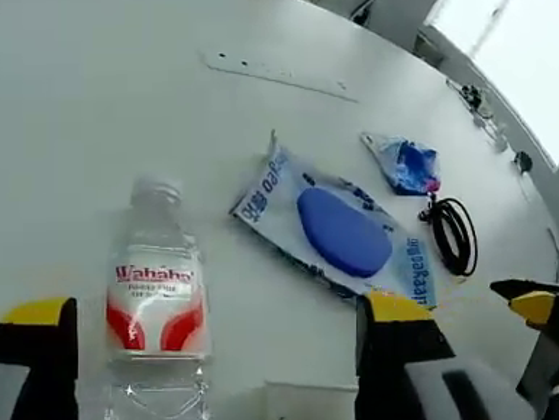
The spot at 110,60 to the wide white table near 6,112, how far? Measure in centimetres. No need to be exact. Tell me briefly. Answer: Close to 14 centimeters.
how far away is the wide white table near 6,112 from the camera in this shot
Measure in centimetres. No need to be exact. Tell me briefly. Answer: Close to 17 centimeters.
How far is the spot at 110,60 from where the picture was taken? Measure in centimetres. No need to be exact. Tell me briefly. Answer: Its depth is about 27 centimeters.
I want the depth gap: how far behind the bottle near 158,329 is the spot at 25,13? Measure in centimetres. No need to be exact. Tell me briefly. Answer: The spot at 25,13 sits 12 centimeters further back.
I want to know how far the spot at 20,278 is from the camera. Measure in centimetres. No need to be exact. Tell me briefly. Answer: About 13 centimeters.
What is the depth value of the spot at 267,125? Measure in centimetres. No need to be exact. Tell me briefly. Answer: Somewhere near 33 centimeters.
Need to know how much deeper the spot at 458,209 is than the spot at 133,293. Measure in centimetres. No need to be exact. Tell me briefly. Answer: 35 centimeters behind.
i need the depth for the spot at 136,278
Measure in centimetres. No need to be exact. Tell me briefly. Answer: Around 13 centimeters.
